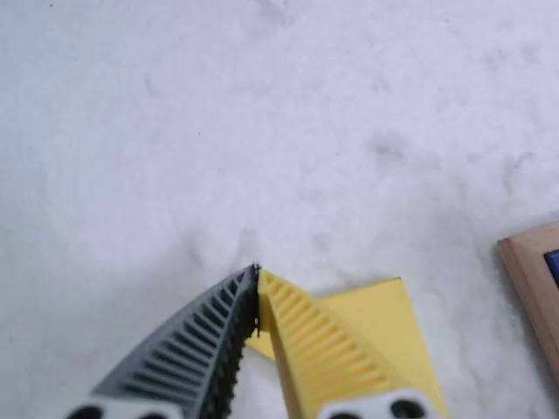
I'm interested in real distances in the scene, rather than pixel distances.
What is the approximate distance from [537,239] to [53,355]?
189mm

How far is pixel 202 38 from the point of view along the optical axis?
18.4 centimetres

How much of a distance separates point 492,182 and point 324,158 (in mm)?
70

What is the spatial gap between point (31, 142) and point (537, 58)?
0.23 metres

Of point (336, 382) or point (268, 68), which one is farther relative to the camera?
point (268, 68)

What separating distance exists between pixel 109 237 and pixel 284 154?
80 millimetres

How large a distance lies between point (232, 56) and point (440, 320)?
0.14 meters

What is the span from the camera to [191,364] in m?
0.09

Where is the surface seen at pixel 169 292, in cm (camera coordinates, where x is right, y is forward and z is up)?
(-4.4, 15.6, -3.3)

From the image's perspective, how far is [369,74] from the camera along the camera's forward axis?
178 mm

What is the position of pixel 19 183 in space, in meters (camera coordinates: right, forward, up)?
(-0.110, 0.168, 0.011)

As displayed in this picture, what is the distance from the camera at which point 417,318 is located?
0.15 metres

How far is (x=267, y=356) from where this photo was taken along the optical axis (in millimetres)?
147

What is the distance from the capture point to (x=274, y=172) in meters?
0.17

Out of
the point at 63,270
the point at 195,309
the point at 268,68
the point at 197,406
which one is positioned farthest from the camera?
the point at 268,68

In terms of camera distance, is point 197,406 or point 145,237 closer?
point 197,406

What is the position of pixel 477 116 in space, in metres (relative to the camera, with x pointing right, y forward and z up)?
(0.086, 0.172, 0.041)

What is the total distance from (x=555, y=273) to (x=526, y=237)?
0.02 metres

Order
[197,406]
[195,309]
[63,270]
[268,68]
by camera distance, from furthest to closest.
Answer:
[268,68], [63,270], [195,309], [197,406]

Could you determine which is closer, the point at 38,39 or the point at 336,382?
the point at 336,382

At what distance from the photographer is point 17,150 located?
0.17 metres

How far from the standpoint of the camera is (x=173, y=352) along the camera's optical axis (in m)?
0.09

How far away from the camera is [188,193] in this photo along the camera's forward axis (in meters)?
0.17
